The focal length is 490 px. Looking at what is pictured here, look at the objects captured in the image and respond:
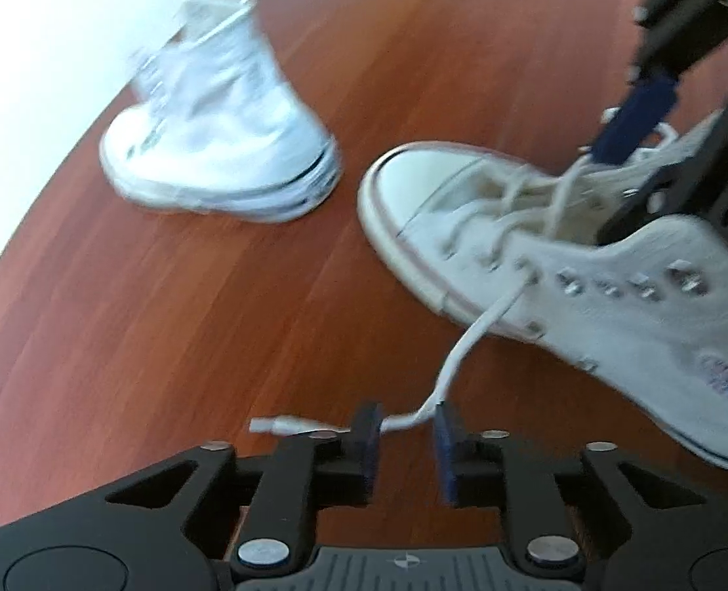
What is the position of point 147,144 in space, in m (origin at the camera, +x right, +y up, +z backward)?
(-0.161, 0.109, -0.323)

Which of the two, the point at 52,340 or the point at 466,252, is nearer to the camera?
the point at 466,252

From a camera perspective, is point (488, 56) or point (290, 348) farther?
point (488, 56)

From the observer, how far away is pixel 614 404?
191 millimetres

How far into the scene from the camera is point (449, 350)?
230 millimetres

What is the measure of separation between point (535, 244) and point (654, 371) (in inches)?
2.34

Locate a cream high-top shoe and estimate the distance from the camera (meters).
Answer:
(627,307), 0.132 meters

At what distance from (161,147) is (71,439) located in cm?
20.8

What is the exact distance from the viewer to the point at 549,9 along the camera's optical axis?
347mm

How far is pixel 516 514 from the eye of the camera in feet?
0.236

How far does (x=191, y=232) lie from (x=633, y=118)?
0.938 ft

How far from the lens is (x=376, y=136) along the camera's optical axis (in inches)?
12.64

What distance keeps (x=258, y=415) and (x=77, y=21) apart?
20.26 inches

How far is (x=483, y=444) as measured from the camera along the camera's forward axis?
0.106m

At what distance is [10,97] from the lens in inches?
15.78

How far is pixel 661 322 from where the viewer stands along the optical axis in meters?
0.123

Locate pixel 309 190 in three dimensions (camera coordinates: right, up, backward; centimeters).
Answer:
(-3.3, 6.2, -28.5)

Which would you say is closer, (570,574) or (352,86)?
(570,574)
